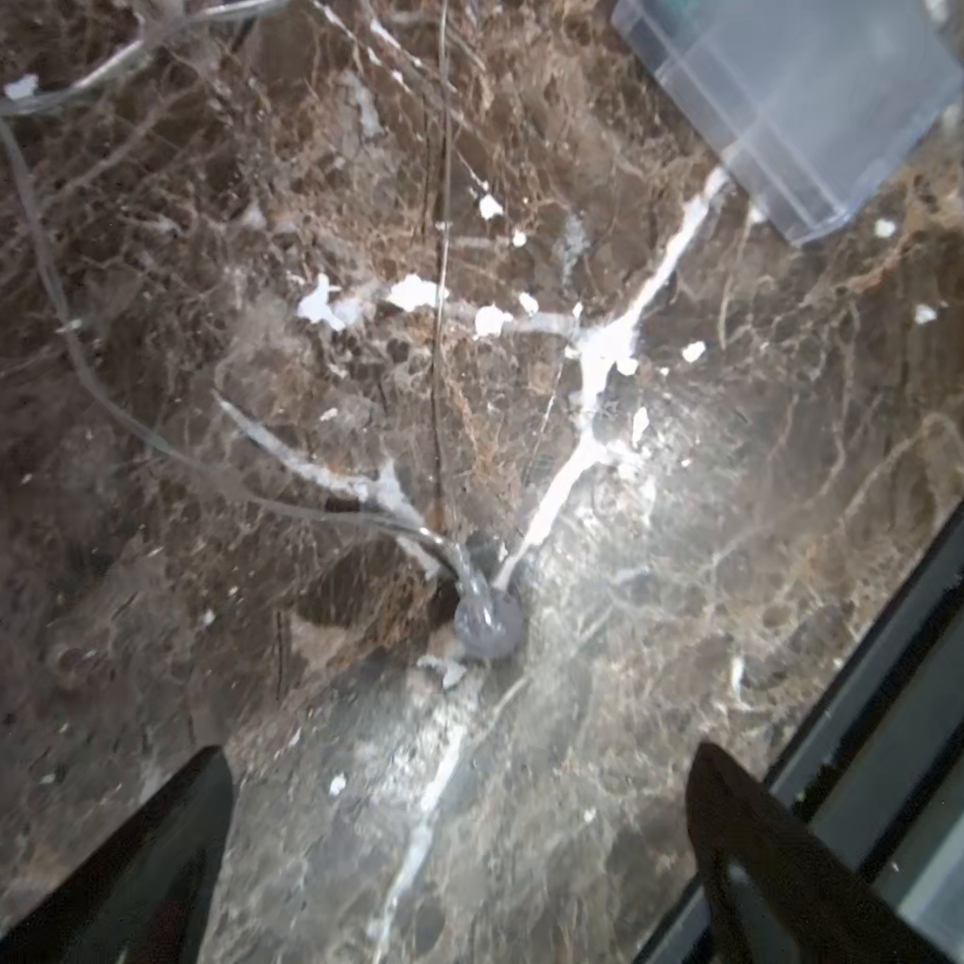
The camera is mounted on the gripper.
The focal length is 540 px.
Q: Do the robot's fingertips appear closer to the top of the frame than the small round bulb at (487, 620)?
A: No.
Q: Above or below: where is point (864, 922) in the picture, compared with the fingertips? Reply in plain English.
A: In the picture, point (864, 922) is below the fingertips.
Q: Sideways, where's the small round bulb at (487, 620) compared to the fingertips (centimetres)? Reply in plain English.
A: From here, 0.8 centimeters to the right.
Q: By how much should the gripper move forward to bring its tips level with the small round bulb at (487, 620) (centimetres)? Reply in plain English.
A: Looks like 5.0 centimeters.
